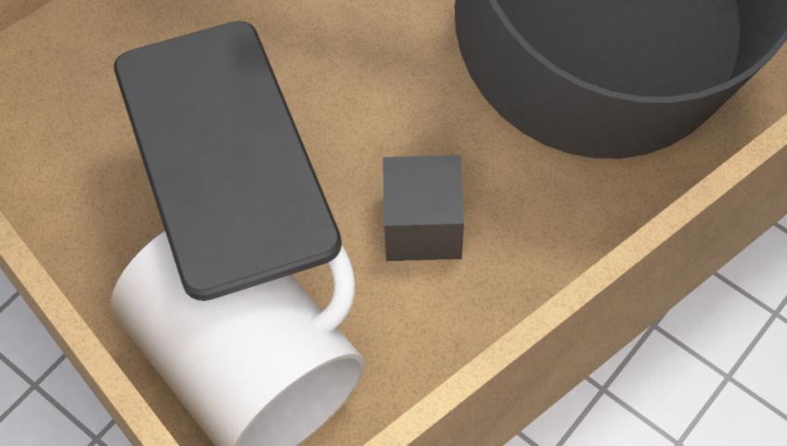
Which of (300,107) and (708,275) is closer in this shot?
(708,275)

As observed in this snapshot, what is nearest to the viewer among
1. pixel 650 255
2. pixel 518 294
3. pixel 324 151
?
pixel 650 255

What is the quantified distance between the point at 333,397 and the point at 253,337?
0.255 feet

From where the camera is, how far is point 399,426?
53.9 centimetres

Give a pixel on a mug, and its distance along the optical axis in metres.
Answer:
[243,349], 0.595 metres

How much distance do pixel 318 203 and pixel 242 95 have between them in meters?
0.079

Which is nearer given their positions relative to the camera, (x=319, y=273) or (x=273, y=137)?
(x=273, y=137)

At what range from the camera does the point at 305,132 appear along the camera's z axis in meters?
0.746

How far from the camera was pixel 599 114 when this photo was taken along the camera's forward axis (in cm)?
63.8

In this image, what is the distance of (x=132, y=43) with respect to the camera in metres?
0.778

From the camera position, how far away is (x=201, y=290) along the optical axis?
1.913 feet

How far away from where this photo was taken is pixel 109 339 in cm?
68.7

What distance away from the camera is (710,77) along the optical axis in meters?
0.719

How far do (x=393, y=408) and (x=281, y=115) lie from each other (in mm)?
161

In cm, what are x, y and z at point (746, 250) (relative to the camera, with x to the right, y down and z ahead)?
(19.4, 1.5, 70.8)

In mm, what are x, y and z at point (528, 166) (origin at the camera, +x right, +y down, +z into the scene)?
(77, -32, 732)

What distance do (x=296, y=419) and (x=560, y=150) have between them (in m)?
0.216

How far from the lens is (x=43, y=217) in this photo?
0.723m
